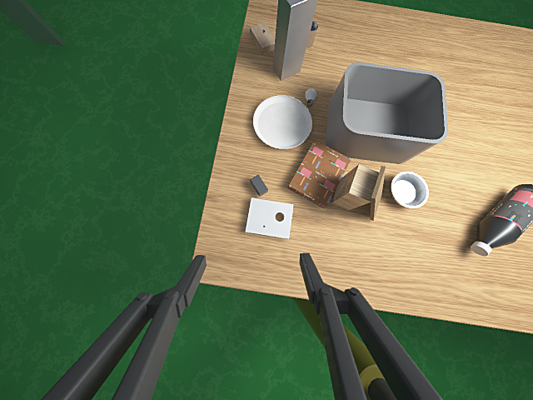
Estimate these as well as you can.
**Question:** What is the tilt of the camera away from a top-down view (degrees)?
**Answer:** 12

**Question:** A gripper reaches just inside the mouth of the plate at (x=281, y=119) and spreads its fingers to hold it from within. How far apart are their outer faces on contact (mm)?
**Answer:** 145

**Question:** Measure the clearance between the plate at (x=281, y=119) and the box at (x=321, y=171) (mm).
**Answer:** 18

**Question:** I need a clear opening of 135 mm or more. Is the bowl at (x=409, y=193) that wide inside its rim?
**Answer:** No.

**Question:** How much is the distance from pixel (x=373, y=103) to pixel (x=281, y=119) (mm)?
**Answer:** 250

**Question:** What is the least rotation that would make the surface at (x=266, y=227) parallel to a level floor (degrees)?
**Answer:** 1

